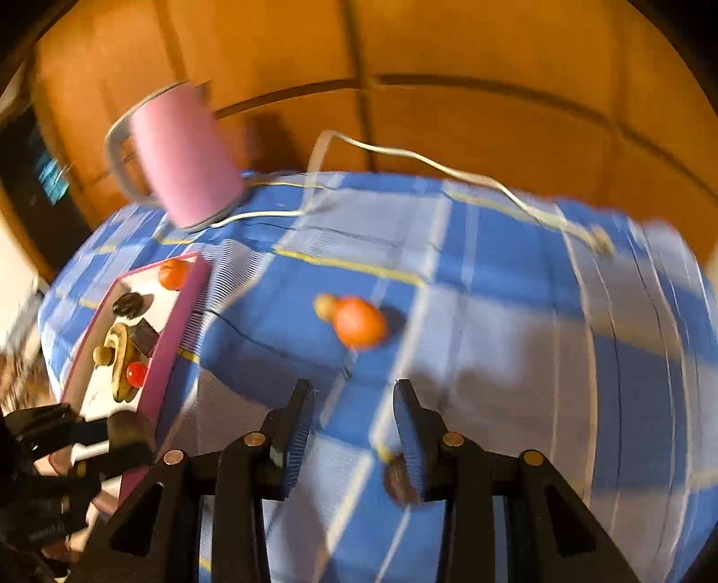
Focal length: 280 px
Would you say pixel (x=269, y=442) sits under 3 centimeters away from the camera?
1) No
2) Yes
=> 1)
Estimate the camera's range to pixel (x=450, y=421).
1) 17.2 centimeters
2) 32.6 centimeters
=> 1)
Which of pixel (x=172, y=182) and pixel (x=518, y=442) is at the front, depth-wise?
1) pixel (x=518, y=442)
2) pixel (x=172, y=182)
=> 1)
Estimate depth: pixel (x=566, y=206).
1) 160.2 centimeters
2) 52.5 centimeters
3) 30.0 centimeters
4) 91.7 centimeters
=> 3)
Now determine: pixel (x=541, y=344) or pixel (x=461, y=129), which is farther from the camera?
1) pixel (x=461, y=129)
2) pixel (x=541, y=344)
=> 1)
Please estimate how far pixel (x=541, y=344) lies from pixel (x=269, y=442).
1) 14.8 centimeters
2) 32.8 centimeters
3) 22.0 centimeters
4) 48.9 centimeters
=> 3)
